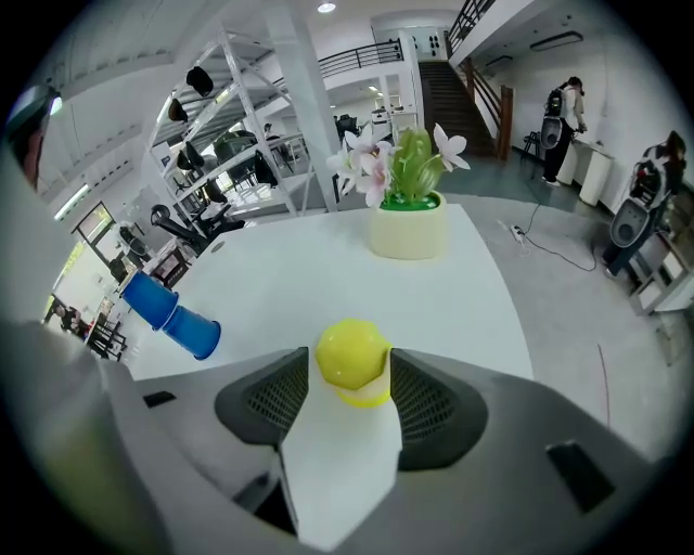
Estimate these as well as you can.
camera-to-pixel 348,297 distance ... 218 millimeters
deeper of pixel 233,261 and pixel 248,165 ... pixel 248,165
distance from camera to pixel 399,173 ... 204 millimeters
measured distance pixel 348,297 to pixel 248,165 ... 4609 millimeters
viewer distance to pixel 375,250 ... 259 millimeters
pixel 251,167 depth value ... 3182 millimeters
